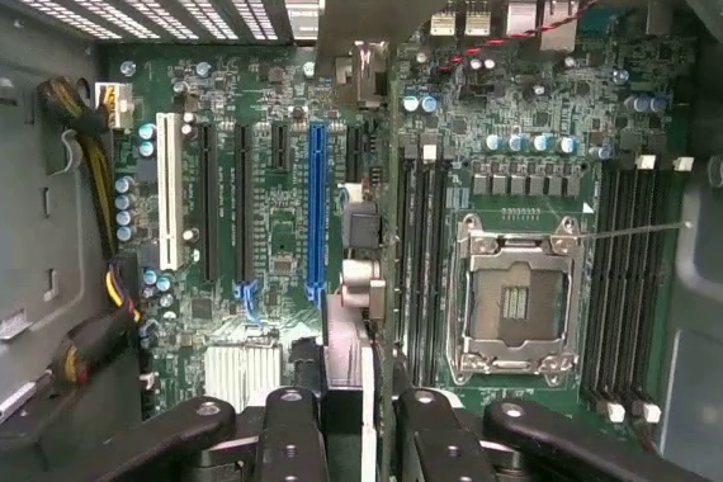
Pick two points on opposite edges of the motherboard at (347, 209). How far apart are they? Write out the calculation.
Actual size ≈ 30.4 cm
Edge pixels: (117, 197), (654, 225)
Size in the image = √((654 − 117)² + (225 − 197)²) = 538 px
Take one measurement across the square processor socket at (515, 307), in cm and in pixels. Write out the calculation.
Actual size ≈ 8.4 cm
Edge pixels: (513, 372), (518, 233)
Size in the image = √((518 − 513)² + (372 − 233)²) = 139 px
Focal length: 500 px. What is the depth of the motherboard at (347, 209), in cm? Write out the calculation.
Depth = focal length × actual size ÷ size in the image = 500 × 30.4 ÷ 538 = 28.3 cm
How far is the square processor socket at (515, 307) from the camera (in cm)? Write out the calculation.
Depth = focal length × actual size ÷ size in the image = 500 × 8.4 ÷ 139 = 30.2 cm
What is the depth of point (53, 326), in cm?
23.6
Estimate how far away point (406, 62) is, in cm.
27.3
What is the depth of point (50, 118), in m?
0.230
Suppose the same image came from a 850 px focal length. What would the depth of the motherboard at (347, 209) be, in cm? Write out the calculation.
Depth = focal length × actual size ÷ size in the image = 850 × 30.4 ÷ 538 = 48.0 cm
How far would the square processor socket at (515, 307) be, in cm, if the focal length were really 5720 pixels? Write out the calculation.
Depth = focal length × actual size ÷ size in the image = 5720 × 8.4 ÷ 139 = 345.7 cm
